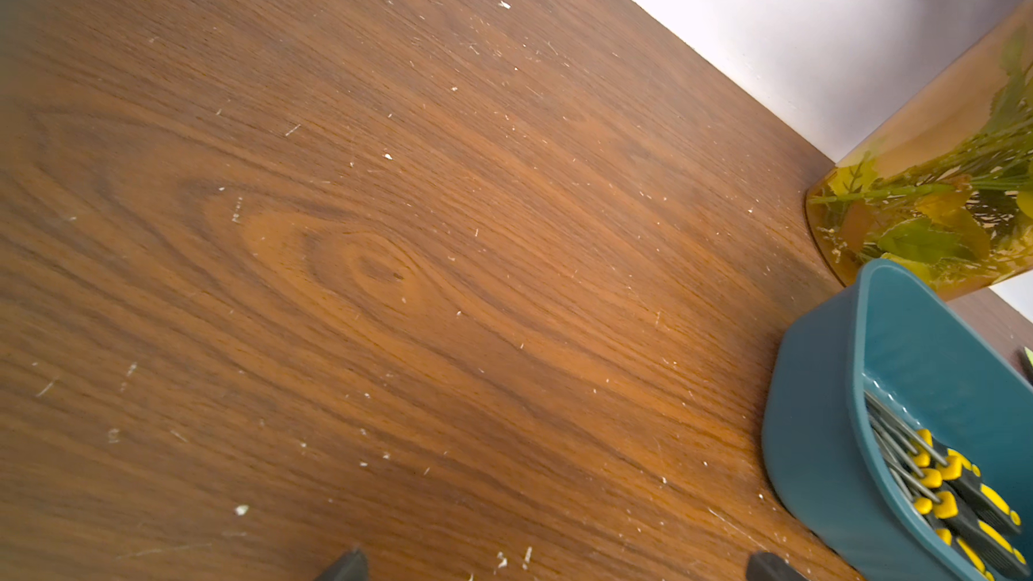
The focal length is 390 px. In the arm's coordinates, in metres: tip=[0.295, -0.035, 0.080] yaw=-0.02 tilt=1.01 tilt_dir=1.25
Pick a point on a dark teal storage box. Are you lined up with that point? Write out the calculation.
Dark teal storage box: at (883, 337)
Going straight down, the gripper lands at: (482, 556)
Offset right in the picture ≈ 0.259 m
Offset up in the picture ≈ 0.122 m
Picture right, in the arm's axes = (cos(yaw), sin(yaw)) = (cos(-0.02), sin(-0.02)) = (1.000, -0.020)
Picture up, in the arm's axes = (-sin(yaw), cos(yaw)) = (0.020, 1.000)
Move = offset right * picture right + offset up * picture up = 0.259 * (1.000, -0.020) + 0.122 * (0.020, 1.000) = (0.261, 0.117) m
Target = tip + move = (0.295, -0.035) + (0.261, 0.117) = (0.556, 0.082) m
Length of the move = sqrt(0.261^2 + 0.117^2) = 0.286 m
Lined up (within 0.02 m)? 0.286 >= 0.02, so no
